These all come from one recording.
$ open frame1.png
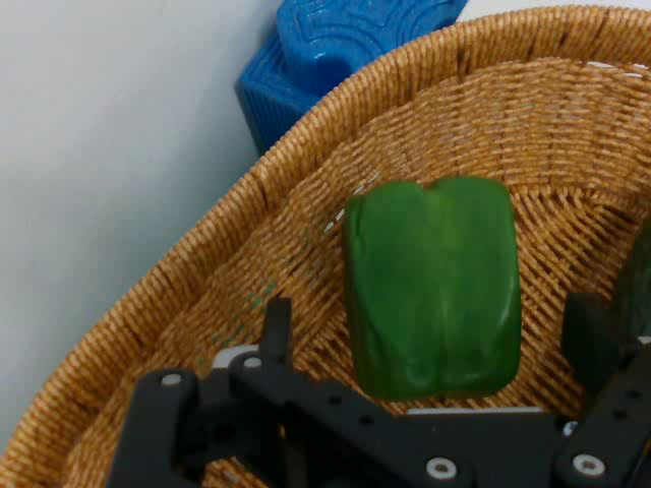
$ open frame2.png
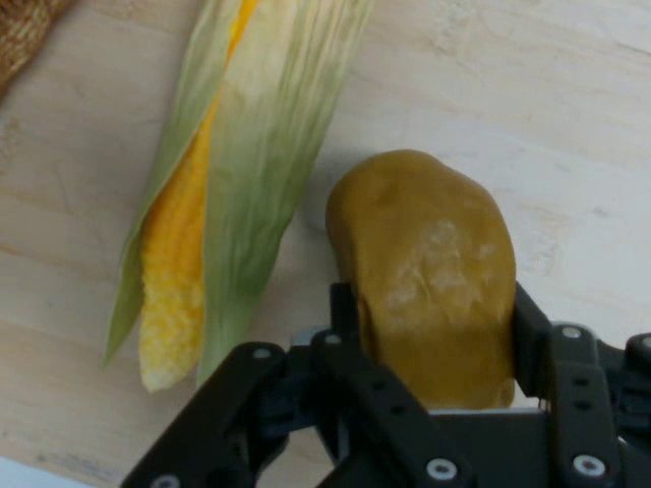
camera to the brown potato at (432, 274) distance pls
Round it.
0.16m.
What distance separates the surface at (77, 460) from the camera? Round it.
0.21m.
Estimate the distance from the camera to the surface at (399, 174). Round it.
0.19m.
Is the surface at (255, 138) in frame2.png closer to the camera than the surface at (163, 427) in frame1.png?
No.
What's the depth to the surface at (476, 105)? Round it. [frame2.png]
0.24m.
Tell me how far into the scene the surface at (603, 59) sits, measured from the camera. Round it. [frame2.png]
0.24m.
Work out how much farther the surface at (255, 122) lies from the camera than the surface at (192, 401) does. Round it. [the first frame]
0.37m.
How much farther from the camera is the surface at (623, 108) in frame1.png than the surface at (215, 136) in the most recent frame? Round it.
0.08m.
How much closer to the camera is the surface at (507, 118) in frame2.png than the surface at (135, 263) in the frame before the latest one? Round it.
0.20m.
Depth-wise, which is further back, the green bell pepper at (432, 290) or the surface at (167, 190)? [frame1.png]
The surface at (167, 190).
